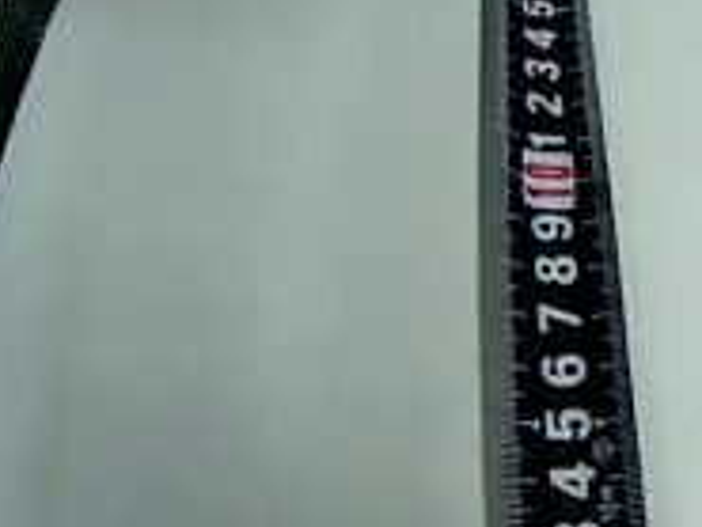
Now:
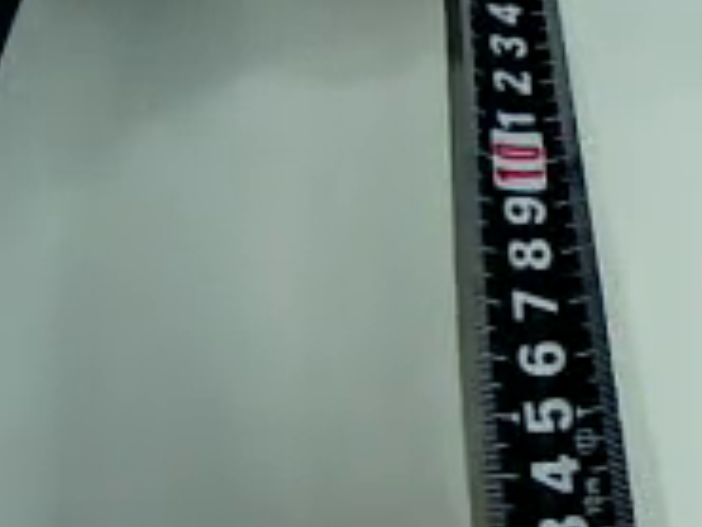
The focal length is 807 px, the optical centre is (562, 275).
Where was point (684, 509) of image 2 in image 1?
[662, 197]
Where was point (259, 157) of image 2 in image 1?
out of view
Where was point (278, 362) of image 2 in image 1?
[338, 98]
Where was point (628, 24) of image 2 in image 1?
out of view
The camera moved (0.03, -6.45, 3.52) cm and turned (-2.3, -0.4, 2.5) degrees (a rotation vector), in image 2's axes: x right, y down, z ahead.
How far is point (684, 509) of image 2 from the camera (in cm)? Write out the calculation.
Same point in image 1: (662, 197)
Lens distortion: too large to triangulate
Estimated depth ≈ 13.3 cm
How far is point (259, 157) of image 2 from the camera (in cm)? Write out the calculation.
Same point in image 1: out of view, so can't triangulate
Estimated depth ≈ 16.9 cm
